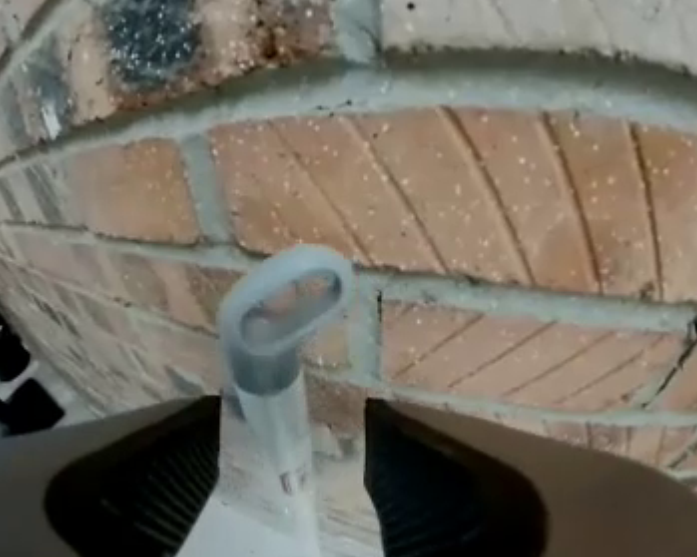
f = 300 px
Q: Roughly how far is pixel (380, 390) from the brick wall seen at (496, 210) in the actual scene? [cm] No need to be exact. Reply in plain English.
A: roughly 10 cm
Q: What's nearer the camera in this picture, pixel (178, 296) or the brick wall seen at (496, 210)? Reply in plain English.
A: The nearer one is the brick wall seen at (496, 210).
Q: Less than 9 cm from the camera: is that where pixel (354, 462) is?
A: No
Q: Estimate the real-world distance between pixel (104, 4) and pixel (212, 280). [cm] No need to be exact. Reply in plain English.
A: Approximately 12 cm.
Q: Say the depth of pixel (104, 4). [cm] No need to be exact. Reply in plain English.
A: Looks like 6 cm.
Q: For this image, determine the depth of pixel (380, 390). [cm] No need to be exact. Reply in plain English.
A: Approximately 14 cm.
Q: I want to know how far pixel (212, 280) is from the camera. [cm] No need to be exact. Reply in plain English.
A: It's 13 cm away.
